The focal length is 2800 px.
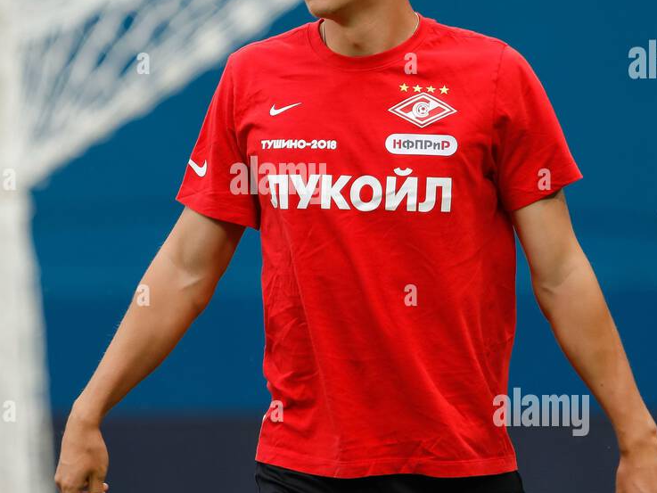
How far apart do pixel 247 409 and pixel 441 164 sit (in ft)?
18.3

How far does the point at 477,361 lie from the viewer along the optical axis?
4.09 metres

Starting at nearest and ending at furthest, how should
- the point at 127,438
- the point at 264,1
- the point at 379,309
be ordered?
the point at 379,309
the point at 264,1
the point at 127,438

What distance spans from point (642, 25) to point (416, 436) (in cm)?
596

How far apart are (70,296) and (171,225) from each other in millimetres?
441

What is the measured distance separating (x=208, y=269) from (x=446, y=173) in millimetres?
485

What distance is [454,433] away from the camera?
4034 mm

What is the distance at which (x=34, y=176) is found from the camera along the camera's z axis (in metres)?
6.73

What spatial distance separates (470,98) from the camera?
13.4 feet

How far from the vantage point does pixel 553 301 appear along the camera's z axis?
415 centimetres

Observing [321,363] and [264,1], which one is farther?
[264,1]

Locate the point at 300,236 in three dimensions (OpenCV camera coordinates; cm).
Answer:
(-4, -1, 407)

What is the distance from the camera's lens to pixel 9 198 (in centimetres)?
660

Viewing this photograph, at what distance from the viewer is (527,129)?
4.07 m

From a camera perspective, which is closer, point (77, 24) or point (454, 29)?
point (454, 29)

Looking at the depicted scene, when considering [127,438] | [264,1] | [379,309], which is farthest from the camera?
[127,438]

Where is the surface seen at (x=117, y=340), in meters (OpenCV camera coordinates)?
(-0.32, 0.14, 4.29)

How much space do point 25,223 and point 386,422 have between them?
327 centimetres

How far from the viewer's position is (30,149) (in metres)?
6.85

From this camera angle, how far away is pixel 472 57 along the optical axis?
4.16 metres

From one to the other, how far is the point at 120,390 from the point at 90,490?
0.56 feet

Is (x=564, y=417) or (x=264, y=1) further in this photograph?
(x=564, y=417)

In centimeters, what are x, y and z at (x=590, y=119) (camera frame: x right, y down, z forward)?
(91, -44, 976)
